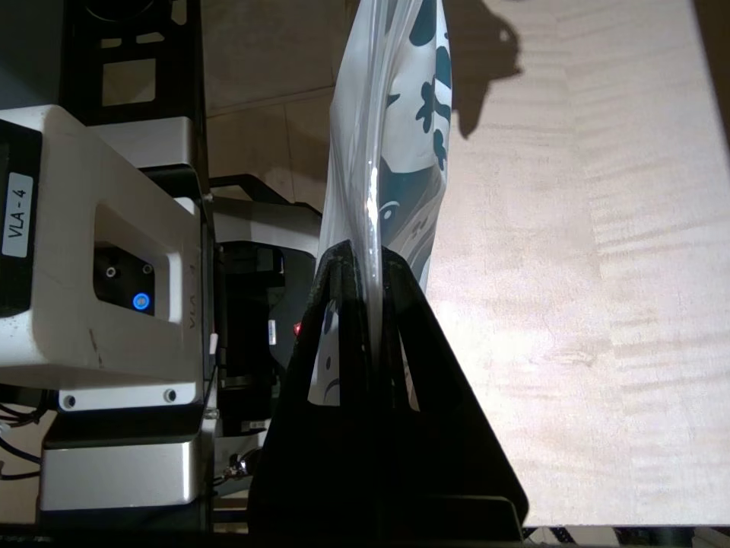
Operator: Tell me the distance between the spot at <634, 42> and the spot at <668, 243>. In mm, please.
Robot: Close to 126 mm.
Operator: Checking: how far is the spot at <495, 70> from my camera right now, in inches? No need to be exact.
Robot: About 12 in from the camera.
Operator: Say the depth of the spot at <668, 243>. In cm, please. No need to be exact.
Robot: Its depth is about 29 cm.
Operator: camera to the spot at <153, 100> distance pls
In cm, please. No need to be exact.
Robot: Close to 48 cm.
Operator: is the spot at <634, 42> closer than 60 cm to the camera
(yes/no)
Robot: Yes.
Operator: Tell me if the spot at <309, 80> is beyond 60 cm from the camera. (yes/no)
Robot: Yes.
